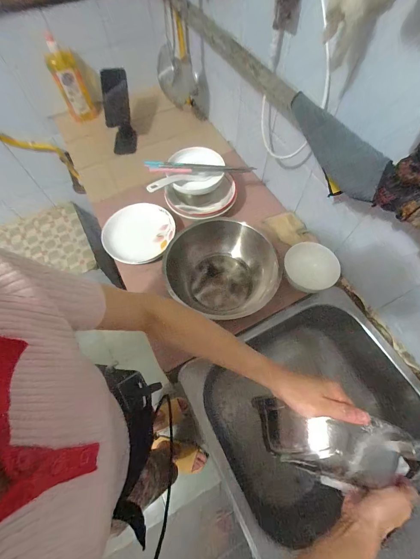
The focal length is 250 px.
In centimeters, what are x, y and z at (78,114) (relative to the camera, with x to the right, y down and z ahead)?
(-44.9, -56.3, 86.2)

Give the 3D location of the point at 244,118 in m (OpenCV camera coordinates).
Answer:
(0.102, -0.474, 0.743)

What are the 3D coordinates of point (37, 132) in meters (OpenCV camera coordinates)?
(-0.582, -0.494, 0.848)

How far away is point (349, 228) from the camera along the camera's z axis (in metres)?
0.515

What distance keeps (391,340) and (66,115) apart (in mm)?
1136

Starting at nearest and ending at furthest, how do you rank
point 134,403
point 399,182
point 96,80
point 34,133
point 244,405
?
point 399,182 → point 134,403 → point 244,405 → point 96,80 → point 34,133

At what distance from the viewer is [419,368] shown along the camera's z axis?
48.9 centimetres

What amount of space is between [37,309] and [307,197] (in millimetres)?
588

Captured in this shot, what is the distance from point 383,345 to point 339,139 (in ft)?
1.388

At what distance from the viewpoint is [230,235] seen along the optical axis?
0.560 m

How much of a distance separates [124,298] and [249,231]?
308mm

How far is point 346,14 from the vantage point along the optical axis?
27.3cm

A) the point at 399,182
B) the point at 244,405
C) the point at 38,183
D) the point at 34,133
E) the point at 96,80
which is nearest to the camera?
the point at 399,182

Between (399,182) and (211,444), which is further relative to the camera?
(211,444)

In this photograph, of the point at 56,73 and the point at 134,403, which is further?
the point at 56,73

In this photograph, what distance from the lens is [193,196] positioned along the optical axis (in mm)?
612

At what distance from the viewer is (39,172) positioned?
0.981 m

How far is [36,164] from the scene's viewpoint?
3.119 feet

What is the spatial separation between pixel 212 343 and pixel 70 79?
908 mm

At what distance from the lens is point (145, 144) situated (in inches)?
33.89

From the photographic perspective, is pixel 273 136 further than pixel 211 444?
No

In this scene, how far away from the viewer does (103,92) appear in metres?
0.776

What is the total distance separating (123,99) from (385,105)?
723mm
